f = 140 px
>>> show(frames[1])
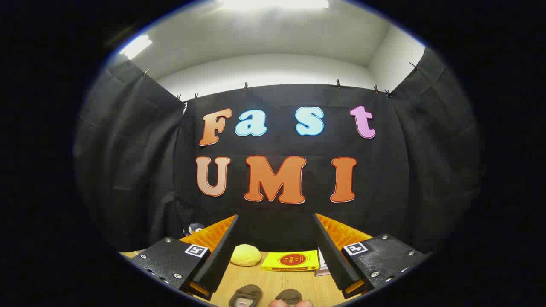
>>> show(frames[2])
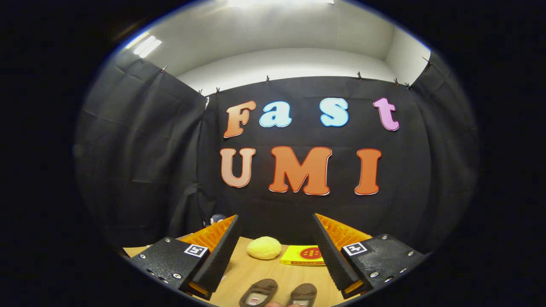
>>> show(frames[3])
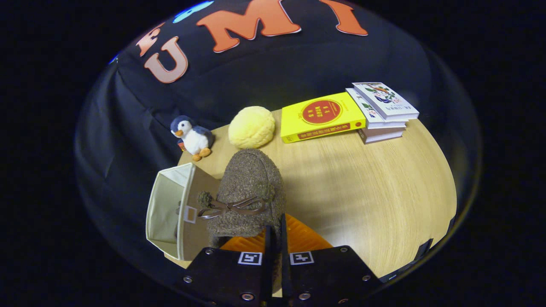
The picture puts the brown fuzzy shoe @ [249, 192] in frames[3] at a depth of 14 centimetres.
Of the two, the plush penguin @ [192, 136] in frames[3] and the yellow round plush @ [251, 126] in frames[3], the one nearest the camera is the yellow round plush.
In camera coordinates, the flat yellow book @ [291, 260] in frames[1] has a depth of 49 centimetres.
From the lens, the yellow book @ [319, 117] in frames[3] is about 40 centimetres away.
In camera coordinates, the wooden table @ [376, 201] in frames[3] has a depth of 26 centimetres.
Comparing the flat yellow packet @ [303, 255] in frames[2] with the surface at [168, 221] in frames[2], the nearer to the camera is the flat yellow packet @ [303, 255] in frames[2].
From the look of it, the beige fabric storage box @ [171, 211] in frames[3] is 32 centimetres from the camera.
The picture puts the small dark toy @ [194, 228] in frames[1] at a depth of 56 centimetres.
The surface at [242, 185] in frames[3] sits 14 centimetres from the camera.
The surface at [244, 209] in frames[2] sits 89 centimetres from the camera.
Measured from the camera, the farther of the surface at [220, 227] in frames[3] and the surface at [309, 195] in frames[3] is the surface at [309, 195] in frames[3].
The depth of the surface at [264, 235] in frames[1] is 75 centimetres.
